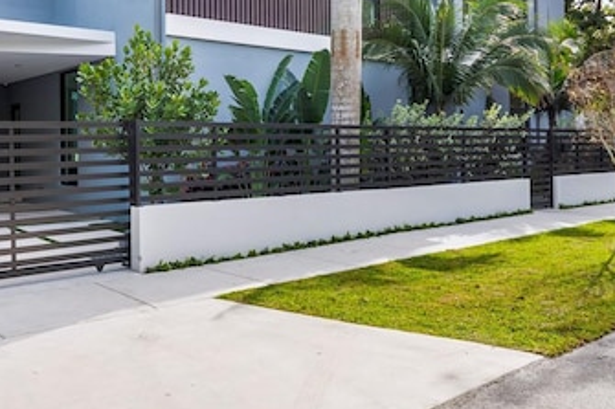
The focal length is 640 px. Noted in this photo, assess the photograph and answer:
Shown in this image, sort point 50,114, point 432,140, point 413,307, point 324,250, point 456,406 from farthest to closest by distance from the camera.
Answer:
1. point 50,114
2. point 432,140
3. point 324,250
4. point 413,307
5. point 456,406

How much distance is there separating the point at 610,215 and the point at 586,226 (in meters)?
2.06

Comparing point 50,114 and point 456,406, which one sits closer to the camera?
point 456,406

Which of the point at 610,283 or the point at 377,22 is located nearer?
the point at 610,283

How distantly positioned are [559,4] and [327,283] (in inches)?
669

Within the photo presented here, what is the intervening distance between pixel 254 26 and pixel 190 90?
3.03 meters

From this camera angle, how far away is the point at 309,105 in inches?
420

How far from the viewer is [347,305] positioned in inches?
235

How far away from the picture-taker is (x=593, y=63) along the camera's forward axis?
12606 millimetres

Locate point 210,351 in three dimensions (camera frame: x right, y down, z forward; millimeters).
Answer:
(-711, 1047, 4696)

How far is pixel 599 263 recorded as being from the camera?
7.98 metres

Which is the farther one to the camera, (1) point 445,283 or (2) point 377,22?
(2) point 377,22

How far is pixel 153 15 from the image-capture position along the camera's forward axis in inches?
408

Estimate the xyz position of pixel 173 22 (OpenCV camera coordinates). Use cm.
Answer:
(-223, -302, 1027)

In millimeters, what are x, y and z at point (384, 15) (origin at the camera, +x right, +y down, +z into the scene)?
(1650, -4093, 13688)

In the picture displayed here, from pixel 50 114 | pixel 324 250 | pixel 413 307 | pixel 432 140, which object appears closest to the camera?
pixel 413 307

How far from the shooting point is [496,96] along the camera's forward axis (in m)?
17.5

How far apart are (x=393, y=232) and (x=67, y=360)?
22.0 ft

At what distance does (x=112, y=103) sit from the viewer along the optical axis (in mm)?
8840

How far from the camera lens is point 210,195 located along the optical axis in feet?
26.4

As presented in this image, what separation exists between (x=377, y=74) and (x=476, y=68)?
2.15 m

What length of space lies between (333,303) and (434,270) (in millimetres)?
1945

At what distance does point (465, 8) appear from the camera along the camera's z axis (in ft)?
45.2
